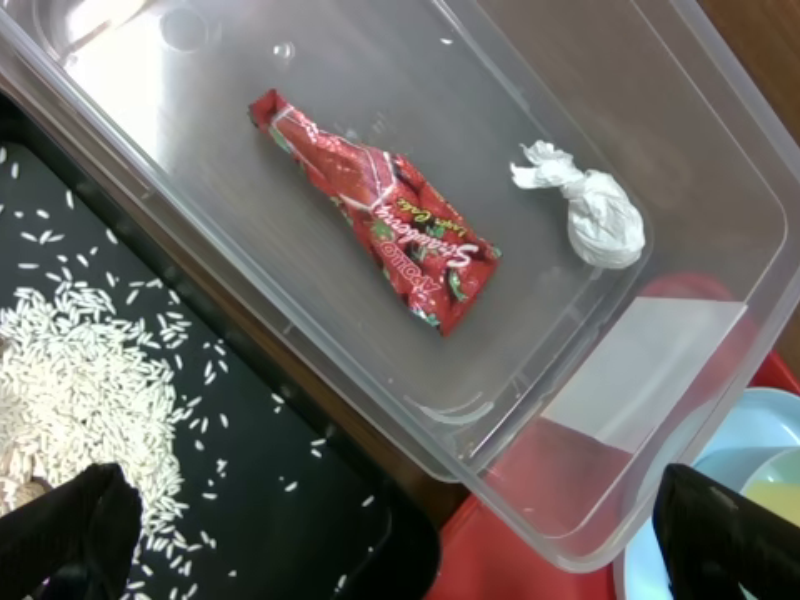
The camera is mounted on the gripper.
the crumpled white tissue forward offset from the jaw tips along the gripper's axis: 7.8 in
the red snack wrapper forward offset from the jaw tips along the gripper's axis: 6.9 in
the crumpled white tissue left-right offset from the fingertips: Right 3.9 in
